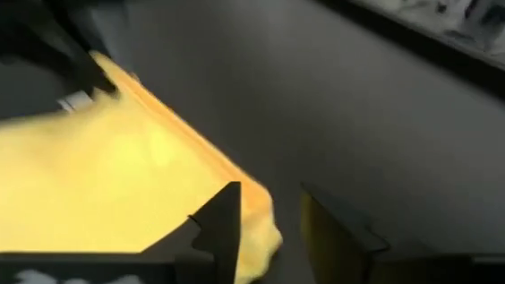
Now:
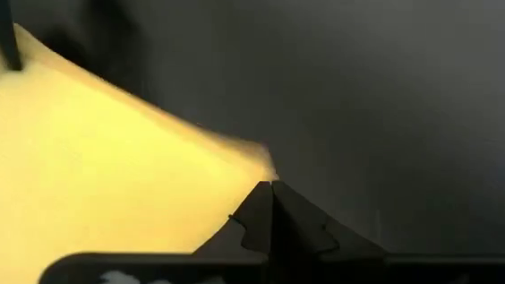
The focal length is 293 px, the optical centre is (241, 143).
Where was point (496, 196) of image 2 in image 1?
out of view
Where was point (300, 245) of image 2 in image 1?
on the gripper
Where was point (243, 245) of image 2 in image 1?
on the gripper
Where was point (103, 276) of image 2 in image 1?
on the gripper
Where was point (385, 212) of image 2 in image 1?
out of view
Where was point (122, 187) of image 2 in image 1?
out of view
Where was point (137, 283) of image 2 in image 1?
on the gripper
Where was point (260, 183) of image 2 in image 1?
on the gripper
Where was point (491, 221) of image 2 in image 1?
out of view
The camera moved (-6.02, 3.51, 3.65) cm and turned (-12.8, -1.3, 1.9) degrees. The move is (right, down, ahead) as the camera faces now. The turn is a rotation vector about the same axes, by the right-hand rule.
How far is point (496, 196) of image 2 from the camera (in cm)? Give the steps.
In image 1: out of view, so can't triangulate
Depth ≈ 12.3 cm
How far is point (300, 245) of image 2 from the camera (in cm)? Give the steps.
In image 1: it moves with the camera, so can't triangulate
Depth ≈ 6.8 cm
